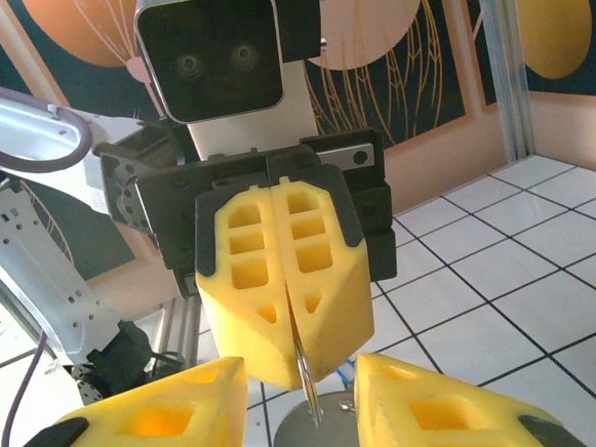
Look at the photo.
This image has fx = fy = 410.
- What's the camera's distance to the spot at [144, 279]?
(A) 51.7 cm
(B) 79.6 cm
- B
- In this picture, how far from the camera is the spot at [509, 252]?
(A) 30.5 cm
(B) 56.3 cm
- B
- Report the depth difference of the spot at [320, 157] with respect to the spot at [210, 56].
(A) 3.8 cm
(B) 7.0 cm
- A
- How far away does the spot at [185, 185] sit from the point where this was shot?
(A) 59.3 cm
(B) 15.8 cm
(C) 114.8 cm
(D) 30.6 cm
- B
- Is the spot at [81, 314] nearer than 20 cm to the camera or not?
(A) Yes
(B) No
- B
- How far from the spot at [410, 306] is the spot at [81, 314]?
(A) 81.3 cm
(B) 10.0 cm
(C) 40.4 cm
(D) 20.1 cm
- C
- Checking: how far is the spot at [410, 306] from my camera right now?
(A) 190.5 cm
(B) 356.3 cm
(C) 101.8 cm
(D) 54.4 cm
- D
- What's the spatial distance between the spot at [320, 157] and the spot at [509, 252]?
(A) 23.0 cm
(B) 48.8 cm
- B
